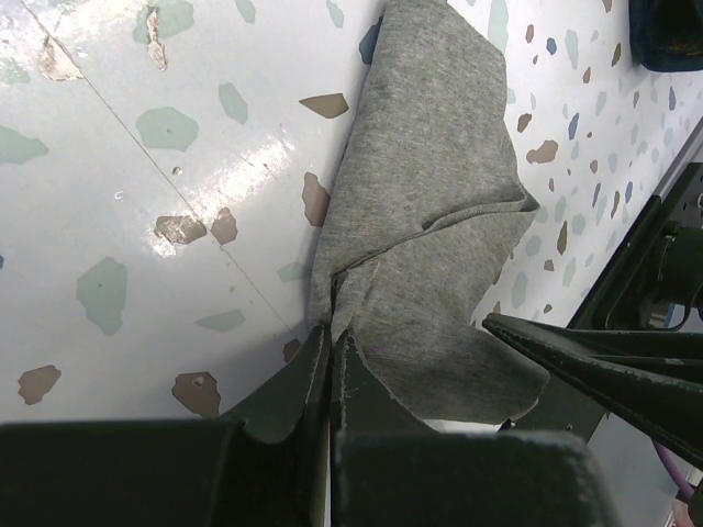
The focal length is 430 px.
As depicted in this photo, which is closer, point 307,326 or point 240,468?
point 240,468

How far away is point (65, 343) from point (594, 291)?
31.4 cm

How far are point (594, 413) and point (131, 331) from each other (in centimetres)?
35.1

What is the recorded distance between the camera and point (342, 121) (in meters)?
0.145

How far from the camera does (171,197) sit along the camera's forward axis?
11.6cm

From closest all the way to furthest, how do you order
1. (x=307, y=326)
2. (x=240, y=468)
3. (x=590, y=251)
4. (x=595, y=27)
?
(x=240, y=468) < (x=307, y=326) < (x=595, y=27) < (x=590, y=251)

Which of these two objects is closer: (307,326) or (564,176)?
(307,326)

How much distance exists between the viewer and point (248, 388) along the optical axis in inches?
5.61

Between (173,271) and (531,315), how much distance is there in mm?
206

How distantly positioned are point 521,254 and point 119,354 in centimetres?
19.6

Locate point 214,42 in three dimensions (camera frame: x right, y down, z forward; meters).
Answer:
(-0.039, -0.061, 0.115)

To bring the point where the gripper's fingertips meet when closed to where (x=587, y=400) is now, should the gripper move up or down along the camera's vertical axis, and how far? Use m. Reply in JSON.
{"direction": "down", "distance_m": 0.078}

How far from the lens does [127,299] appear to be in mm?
114

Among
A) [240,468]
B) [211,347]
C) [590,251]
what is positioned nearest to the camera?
[240,468]

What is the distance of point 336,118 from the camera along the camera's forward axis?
0.143 metres

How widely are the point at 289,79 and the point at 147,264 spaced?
0.069 meters

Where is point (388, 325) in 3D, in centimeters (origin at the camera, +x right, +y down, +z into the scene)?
(1.0, 2.0, 15.0)

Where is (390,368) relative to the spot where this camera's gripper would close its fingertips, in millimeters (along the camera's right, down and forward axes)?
(19, 11, 0)

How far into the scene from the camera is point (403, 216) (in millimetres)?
160

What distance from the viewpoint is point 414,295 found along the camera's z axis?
0.168 metres

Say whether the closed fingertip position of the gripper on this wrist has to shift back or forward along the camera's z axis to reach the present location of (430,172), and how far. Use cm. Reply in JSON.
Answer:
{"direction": "forward", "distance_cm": 1.8}

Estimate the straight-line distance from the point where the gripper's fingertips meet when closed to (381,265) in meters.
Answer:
0.031

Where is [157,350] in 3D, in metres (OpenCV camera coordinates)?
(-0.057, 0.024, 0.121)

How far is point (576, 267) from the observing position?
279mm

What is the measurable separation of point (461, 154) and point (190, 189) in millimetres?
111

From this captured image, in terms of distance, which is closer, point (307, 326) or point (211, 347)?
point (211, 347)

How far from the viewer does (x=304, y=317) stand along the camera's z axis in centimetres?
15.1
